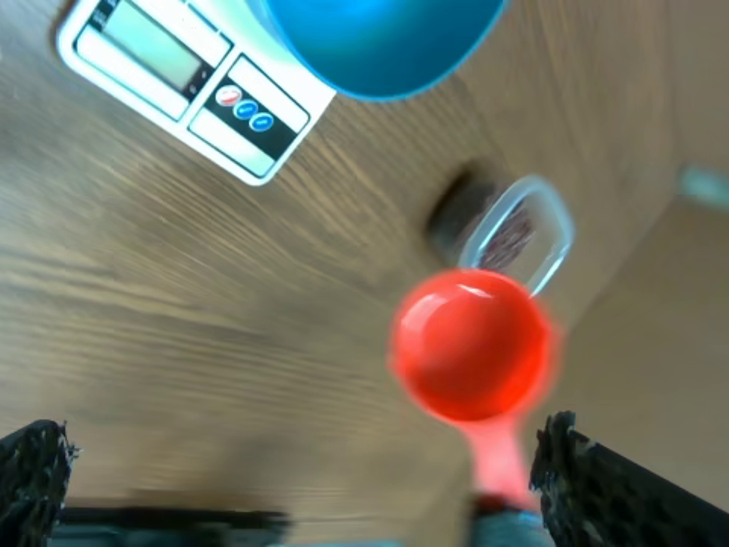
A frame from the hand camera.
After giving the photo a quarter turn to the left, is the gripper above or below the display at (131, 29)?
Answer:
Above
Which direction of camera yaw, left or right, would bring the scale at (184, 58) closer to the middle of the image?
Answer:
Left
